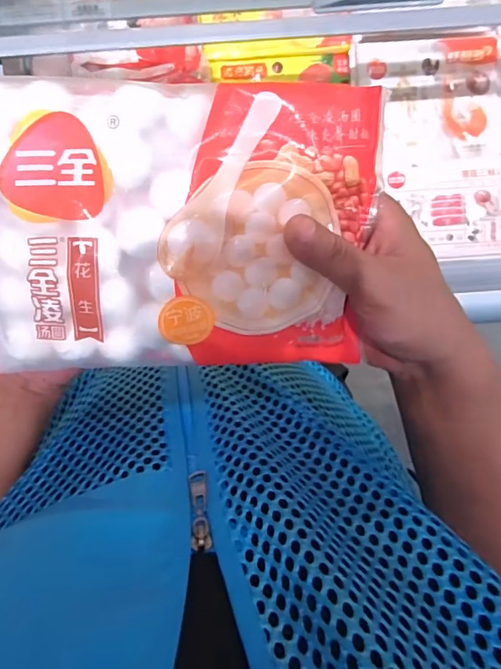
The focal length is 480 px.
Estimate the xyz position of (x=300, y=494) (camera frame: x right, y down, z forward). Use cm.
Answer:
(2.4, 7.9, 25.4)

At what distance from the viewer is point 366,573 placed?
8.91 inches

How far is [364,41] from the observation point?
824 millimetres

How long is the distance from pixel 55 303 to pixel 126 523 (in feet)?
0.391

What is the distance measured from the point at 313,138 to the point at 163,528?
0.207 m

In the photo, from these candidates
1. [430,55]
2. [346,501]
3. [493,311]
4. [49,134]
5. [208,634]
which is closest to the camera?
[208,634]

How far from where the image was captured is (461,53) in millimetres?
847

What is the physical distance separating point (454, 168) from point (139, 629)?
87.7 cm

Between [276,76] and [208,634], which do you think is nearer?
[208,634]

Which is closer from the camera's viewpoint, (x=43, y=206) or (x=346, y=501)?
(x=43, y=206)

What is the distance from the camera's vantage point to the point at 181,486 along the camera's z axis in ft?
0.853

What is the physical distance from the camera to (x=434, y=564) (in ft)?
0.779

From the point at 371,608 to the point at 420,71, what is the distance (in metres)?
0.904

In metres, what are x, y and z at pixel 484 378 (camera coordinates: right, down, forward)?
(0.136, 0.024, 0.298)

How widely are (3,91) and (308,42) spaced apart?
2.529ft

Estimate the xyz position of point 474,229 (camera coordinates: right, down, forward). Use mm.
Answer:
(395, -191, 870)

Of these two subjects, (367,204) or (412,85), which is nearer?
(367,204)

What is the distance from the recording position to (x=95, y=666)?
189 mm

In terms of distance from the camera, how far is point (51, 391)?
32.3 cm

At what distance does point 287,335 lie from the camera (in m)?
0.282

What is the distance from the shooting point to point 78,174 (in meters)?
0.233

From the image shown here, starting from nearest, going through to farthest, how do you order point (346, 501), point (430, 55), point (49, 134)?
point (49, 134)
point (346, 501)
point (430, 55)

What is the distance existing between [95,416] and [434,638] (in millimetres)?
221
